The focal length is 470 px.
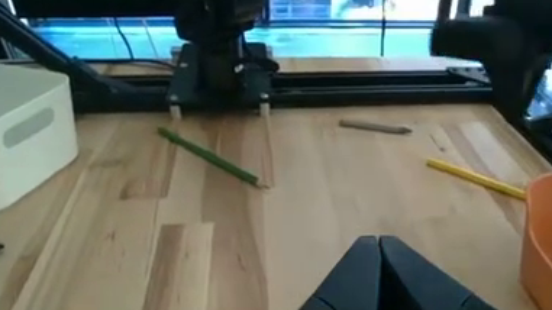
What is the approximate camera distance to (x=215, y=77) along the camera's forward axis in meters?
0.593

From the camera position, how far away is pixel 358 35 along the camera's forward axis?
3.478 m

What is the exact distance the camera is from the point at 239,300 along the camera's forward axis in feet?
1.122

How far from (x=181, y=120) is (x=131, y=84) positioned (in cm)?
9.8

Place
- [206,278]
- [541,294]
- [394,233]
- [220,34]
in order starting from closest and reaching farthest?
[541,294] < [206,278] < [394,233] < [220,34]

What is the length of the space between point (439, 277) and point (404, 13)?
3.631m

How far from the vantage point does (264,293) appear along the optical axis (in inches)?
13.64

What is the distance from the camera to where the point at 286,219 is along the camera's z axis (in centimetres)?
41.8

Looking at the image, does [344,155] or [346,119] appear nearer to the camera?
[344,155]

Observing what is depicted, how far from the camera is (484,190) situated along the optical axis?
44.9 cm

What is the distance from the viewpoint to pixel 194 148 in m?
0.519

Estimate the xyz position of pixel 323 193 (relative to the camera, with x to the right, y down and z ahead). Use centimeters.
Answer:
(4.7, 3.7, 45.1)

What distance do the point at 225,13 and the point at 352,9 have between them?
10.296ft

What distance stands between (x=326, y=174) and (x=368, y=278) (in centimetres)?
40.1

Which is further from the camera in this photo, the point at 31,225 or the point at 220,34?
the point at 220,34

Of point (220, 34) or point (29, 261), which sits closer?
point (29, 261)

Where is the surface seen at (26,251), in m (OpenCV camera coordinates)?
(-0.195, 0.077, 0.395)

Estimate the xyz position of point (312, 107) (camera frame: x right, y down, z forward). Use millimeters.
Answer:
(49, -61, 611)

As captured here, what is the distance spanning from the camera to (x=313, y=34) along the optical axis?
3.506m

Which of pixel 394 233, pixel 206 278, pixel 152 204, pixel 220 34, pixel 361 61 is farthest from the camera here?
pixel 361 61

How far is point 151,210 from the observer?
17.08 inches

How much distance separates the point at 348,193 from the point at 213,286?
0.532ft

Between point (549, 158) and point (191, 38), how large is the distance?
0.435m
